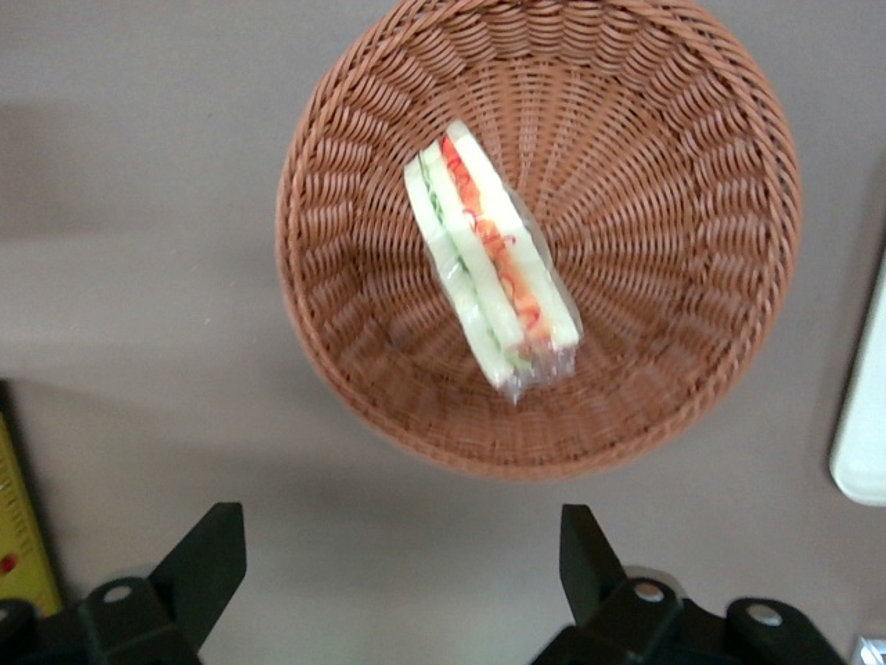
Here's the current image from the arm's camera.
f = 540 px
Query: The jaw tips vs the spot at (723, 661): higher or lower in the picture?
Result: higher
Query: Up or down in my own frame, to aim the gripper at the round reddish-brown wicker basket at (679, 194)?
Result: up
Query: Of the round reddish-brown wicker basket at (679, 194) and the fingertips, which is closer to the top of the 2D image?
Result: the round reddish-brown wicker basket at (679, 194)
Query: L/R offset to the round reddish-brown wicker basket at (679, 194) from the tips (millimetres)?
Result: right: 155
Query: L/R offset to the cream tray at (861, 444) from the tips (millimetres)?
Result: right: 317
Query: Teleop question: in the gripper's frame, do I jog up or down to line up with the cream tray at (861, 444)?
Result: down
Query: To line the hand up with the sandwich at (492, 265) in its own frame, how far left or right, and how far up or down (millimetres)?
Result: right: 35, up: 71
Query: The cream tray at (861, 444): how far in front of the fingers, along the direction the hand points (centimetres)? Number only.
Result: 21.8
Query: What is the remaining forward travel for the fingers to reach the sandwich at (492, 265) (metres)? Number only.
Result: 0.111
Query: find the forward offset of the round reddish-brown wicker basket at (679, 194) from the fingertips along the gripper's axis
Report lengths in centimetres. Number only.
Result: 18.3
